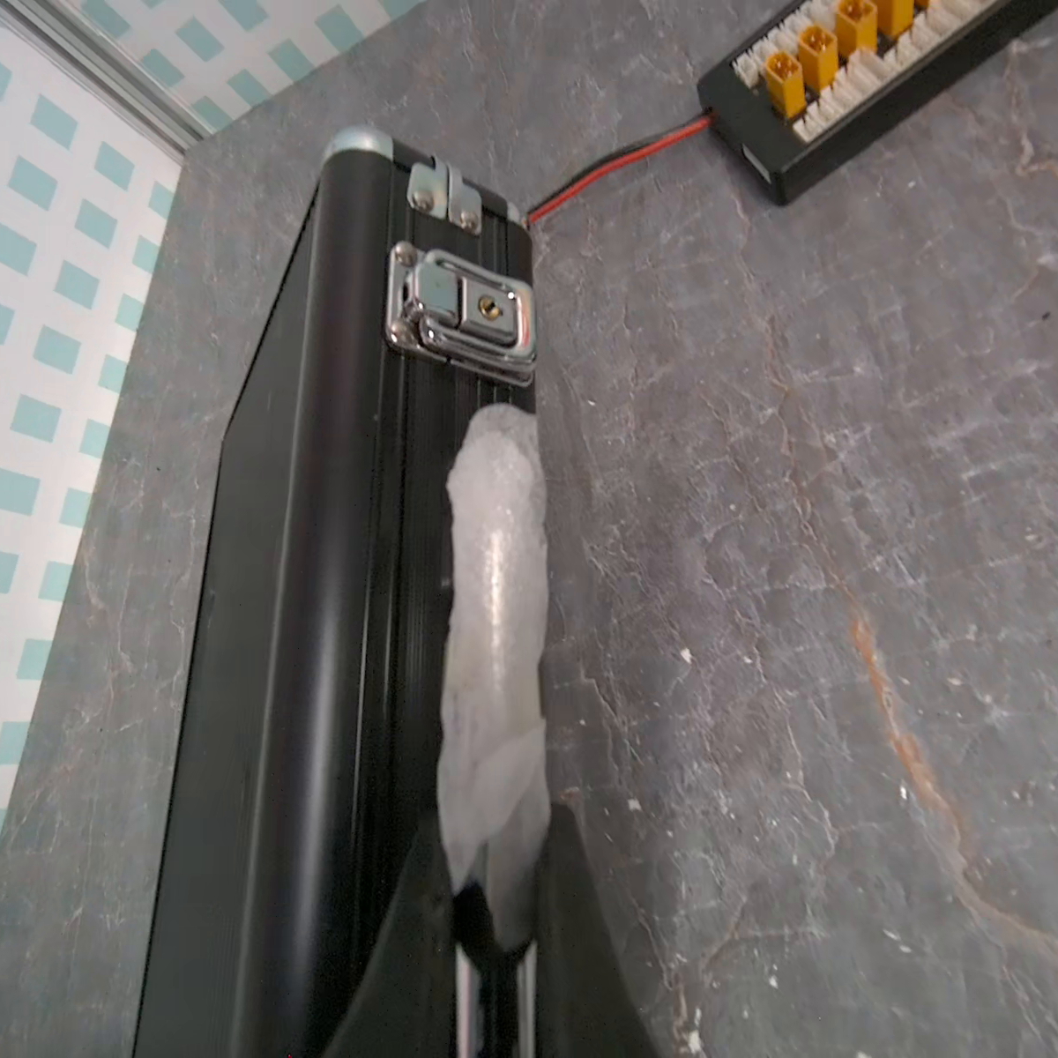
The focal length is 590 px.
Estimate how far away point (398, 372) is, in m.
0.115
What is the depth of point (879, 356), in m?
0.208
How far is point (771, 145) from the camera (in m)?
0.235
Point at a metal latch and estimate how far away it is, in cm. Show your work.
Location: (463, 314)
Edge pixels: (387, 289), (534, 335)
Apparent size = √((534 - 387)² + (335 - 289)²) = 154 px
Physical size ≈ 3.2 cm
Depth = focal length × physical size / apparent size = 590 × 3.2 / 154 = 12.3 cm
